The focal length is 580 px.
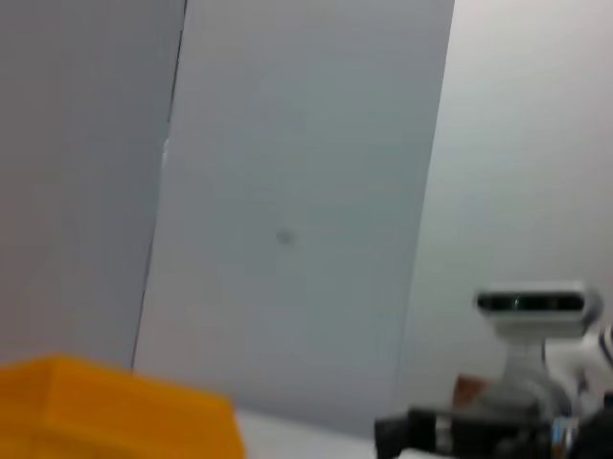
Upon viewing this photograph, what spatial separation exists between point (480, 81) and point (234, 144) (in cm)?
169.8

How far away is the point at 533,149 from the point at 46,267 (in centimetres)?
209.0

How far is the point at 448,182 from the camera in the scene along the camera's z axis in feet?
7.73

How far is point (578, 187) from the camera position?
2.31 meters

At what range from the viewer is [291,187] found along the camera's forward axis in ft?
2.90

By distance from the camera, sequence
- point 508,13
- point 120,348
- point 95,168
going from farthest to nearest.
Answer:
point 508,13 > point 120,348 > point 95,168

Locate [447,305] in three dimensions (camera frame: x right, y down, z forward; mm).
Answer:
(610, 304, 2420)

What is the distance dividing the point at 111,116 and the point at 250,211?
0.830 feet

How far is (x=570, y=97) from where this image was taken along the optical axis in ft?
7.51

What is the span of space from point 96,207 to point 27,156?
5.74 inches

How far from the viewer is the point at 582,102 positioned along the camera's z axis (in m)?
2.29

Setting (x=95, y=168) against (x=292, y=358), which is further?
(x=292, y=358)

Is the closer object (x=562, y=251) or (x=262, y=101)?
(x=262, y=101)

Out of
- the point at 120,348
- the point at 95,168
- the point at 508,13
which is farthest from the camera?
the point at 508,13

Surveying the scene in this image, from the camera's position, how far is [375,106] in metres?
0.88

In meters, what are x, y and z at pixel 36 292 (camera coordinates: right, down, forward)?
(-0.284, 0.065, 0.635)

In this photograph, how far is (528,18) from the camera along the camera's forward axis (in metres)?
2.29

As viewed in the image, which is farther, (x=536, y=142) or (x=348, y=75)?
(x=536, y=142)

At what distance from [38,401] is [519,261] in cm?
213.5

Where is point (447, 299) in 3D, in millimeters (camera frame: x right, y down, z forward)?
(609, 280, 2415)

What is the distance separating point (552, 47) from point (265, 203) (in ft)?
6.11

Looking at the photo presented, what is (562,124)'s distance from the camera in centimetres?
229.9

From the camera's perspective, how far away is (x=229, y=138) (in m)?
0.89
